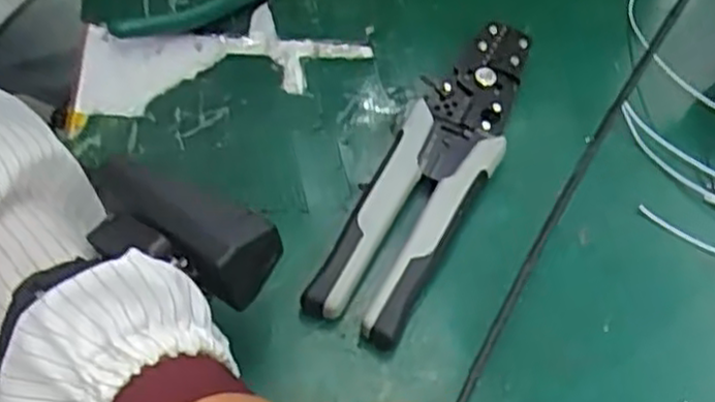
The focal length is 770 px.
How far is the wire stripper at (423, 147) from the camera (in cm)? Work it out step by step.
Edge pixels: (502, 23), (332, 321)
Real span ≈ 16.8 cm
Apparent span = √((502 - 332)² + (321 - 23)²) = 343 px
Depth = focal length · real span / apparent span = 770 · 16.8 / 343 = 37.7 cm
